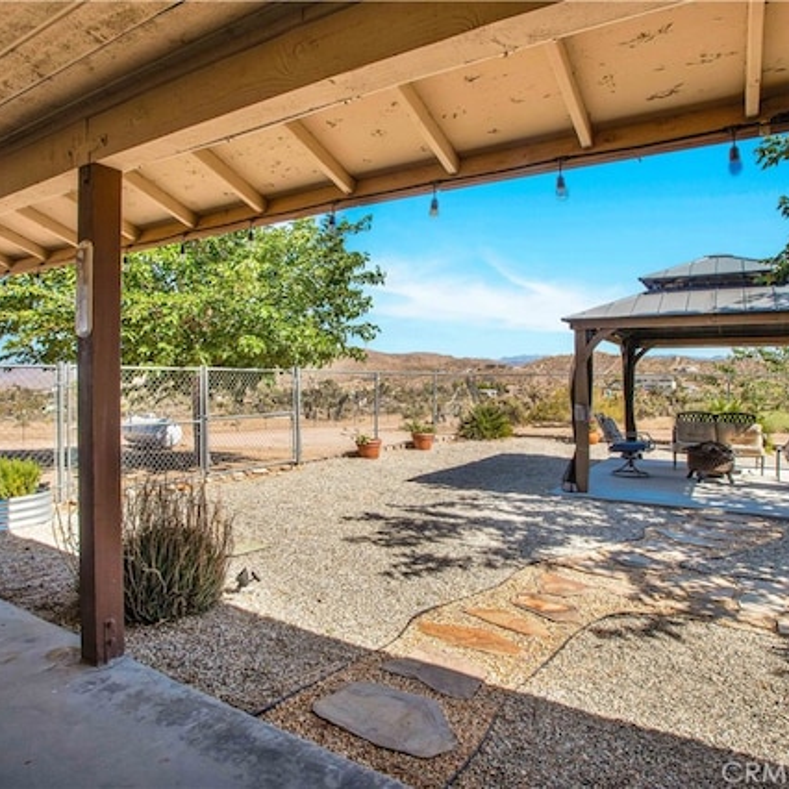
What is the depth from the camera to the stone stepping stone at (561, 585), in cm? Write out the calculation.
Edge pixels: (540, 579), (587, 588)
Physical size parallel to the image plane ≈ 33.6 cm
Size in pixels = √((587 - 540)² + (588 - 579)²) = 48 px
Focal length ≈ 590 px
Depth = focal length × physical size / size in pixels = 590 × 33.6 / 48 = 413.0 cm
